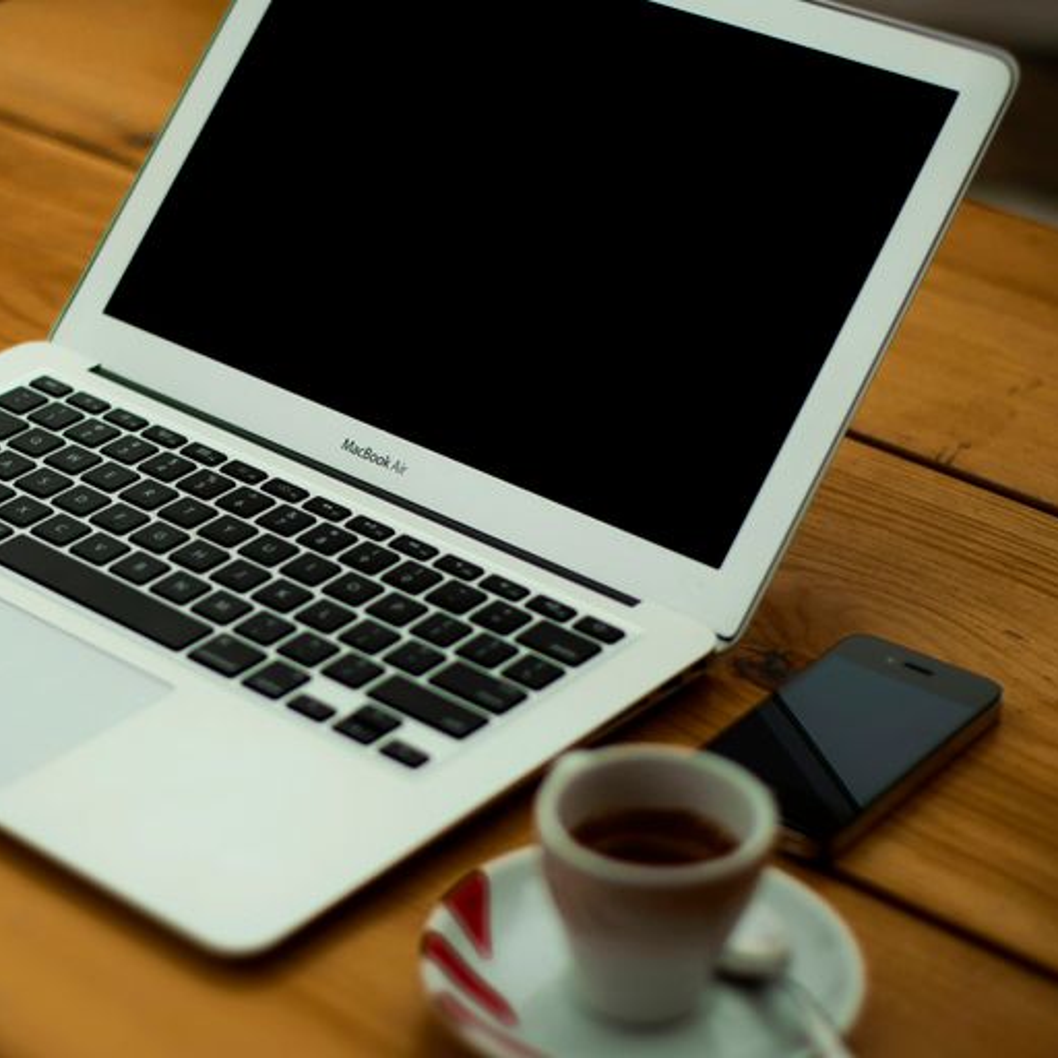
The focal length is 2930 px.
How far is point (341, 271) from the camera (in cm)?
104.7
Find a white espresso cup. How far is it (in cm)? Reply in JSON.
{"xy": [649, 870], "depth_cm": 77.5}
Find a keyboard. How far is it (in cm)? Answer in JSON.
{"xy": [230, 565], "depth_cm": 97.7}
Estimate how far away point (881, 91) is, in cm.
95.6
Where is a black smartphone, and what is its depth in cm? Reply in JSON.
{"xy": [858, 736], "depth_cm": 93.0}
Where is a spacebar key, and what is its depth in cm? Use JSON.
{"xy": [100, 594], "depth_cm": 96.1}
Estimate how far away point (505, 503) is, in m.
0.991
